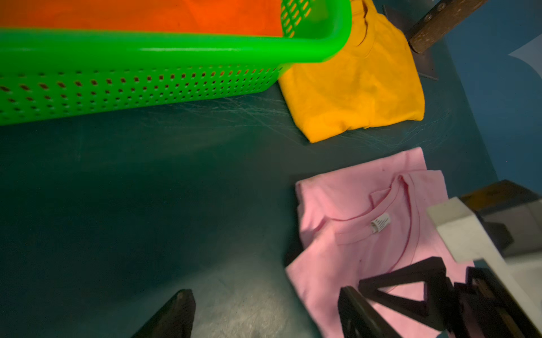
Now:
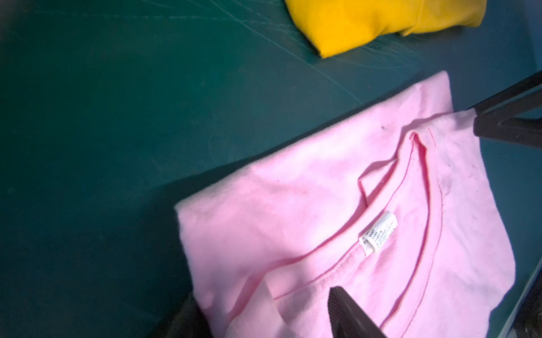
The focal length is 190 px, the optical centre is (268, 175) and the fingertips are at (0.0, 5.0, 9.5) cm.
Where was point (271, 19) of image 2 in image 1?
[283, 124]
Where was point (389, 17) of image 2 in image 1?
[350, 123]
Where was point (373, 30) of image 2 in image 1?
[342, 128]
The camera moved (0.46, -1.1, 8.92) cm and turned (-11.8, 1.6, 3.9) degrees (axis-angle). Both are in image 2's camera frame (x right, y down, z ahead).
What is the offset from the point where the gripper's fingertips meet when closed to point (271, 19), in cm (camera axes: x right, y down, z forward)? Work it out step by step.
In image 1: (283, 124)
Lens distortion: small
With the camera's turn undone = (283, 124) rotated by (11.8, -1.6, -3.9) degrees = (273, 78)
Parallax in y = 78 - 19 = 59 px
Pixels from centre = 78 - 175 = -97 px
Depth = (focal length * move down - pixels from centre * move ahead) / parallax = (190 * (-1.1) - (-97) * 8.92) / 59 = (-209 - (-865.24)) / 59 = 656.24 / 59 = 11.1 cm
Right of the camera ~ 0.2 cm
Down from the camera ~ -8.6 cm
From the fingertips = (right, down, depth) - fingertips = (0.2, -8.6, 11.1) - (0.0, 5.0, 9.5) = (0.2, -13.6, 1.6) cm
Would closing now pinch that exact spot? no
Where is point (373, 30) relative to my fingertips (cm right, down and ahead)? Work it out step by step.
In image 1: (342, 128)
Lens distortion: small
With the camera's turn undone = (342, 128) rotated by (11.8, -1.6, -3.9) degrees = (337, 79)
Parallax in y = 79 - 30 = 49 px
Pixels from centre = 79 - 175 = -96 px
Depth = (focal length * move down - pixels from centre * move ahead) / parallax = (190 * (-1.1) - (-96) * 8.92) / 49 = (-209 - (-856.32)) / 49 = 647.32 / 49 = 13.2 cm
Right of the camera ~ 7.3 cm
Down from the camera ~ -9.5 cm
From the fingertips = (right, down, depth) - fingertips = (7.3, -9.5, 13.2) - (0.0, 5.0, 9.5) = (7.3, -14.5, 3.7) cm
Would closing now pinch that exact spot? no
